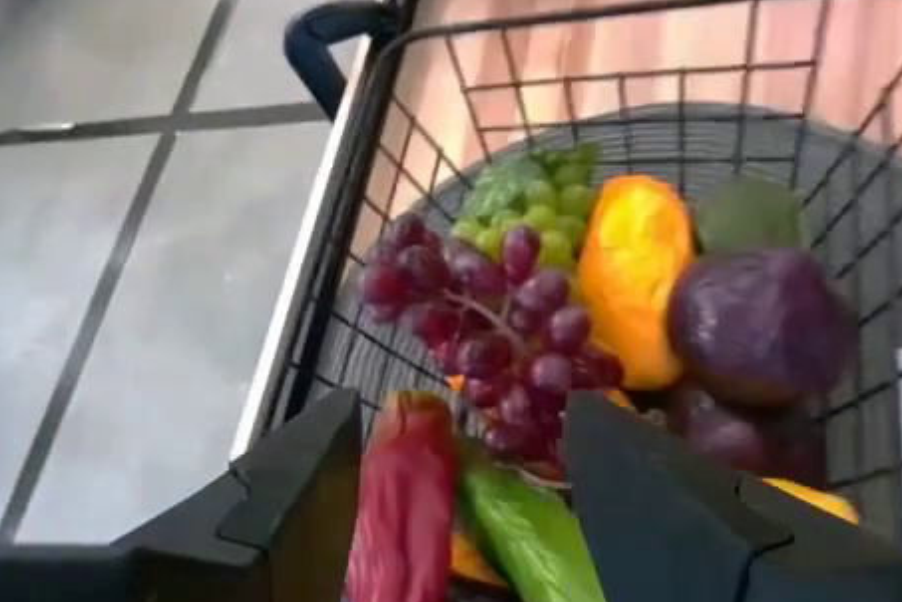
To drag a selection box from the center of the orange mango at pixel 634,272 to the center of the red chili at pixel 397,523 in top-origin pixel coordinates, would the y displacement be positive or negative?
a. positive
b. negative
a
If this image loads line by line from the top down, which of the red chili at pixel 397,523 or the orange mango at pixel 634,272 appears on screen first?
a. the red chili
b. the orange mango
b
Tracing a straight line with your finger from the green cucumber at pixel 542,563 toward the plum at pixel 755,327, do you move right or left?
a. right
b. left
a
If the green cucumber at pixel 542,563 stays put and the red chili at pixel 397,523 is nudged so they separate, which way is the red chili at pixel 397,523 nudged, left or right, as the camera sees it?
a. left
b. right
a
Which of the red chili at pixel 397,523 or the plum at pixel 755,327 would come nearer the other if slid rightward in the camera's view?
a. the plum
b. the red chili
b
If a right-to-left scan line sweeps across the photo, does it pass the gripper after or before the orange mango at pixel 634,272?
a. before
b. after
b
